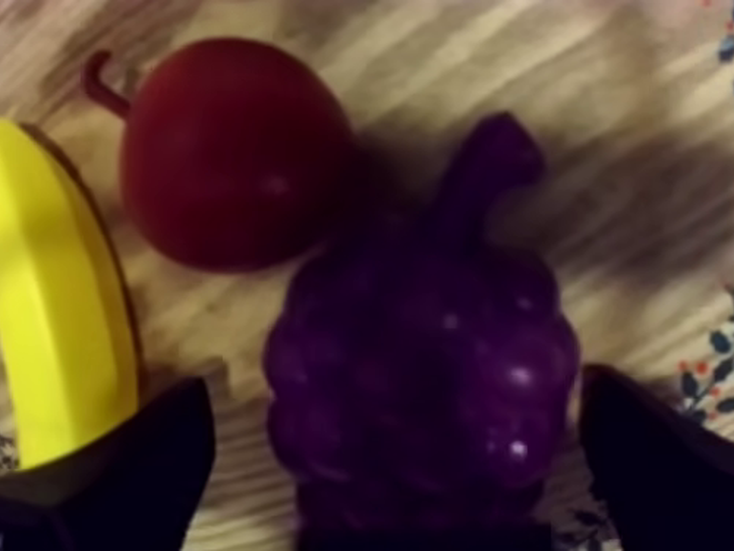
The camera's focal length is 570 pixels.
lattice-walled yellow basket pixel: not in view
camera proximity the spot at 220,481 vs the spot at 47,400: spot at 47,400
